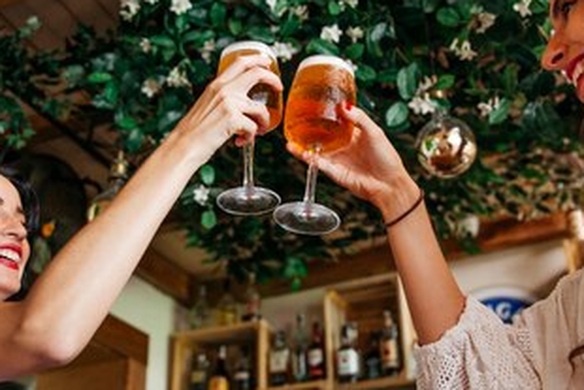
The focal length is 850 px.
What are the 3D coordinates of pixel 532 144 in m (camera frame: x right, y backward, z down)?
(0.77, -2.68, -0.16)

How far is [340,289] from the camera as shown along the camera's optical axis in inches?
170

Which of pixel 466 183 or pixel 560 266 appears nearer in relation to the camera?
pixel 466 183

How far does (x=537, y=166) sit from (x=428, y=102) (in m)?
0.99

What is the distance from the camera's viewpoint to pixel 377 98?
233 cm

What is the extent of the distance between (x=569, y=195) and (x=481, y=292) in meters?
1.14

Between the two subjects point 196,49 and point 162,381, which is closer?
point 196,49

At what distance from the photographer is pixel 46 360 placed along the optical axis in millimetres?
978

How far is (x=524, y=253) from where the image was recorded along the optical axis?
14.1ft

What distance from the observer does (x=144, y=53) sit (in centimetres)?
244

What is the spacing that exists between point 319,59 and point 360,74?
2.93ft

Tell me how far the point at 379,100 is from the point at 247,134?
118 centimetres

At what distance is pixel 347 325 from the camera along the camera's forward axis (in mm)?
4283

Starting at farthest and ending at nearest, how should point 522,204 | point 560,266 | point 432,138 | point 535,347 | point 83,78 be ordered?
point 560,266, point 522,204, point 83,78, point 432,138, point 535,347

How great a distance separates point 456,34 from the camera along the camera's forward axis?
218cm

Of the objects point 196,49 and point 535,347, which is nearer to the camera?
point 535,347

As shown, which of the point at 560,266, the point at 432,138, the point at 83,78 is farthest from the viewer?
the point at 560,266

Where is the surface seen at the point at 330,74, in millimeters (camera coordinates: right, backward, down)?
(60, -1299, -186)

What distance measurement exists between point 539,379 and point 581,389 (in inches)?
2.3

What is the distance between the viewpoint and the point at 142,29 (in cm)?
247

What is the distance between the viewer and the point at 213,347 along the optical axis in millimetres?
4757

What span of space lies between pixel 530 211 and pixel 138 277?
2.10 m

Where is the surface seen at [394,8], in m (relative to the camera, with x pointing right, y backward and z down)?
(0.28, -2.27, -0.51)
